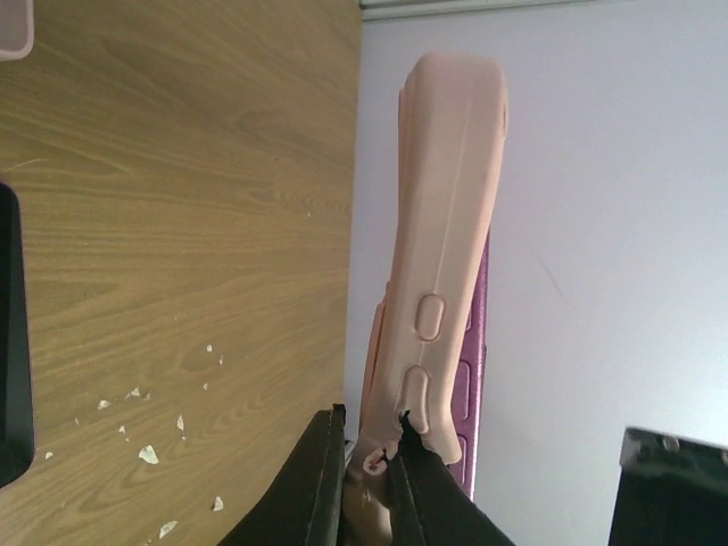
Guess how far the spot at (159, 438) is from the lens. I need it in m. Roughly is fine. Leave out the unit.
0.32
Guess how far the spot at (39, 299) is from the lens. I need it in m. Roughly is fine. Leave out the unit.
0.23
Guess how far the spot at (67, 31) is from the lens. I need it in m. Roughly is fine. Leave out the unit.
0.23
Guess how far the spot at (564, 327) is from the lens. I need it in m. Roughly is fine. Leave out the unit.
0.67
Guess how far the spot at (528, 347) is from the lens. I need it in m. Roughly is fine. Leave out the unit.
0.69
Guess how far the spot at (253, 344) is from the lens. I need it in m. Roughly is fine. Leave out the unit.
0.44
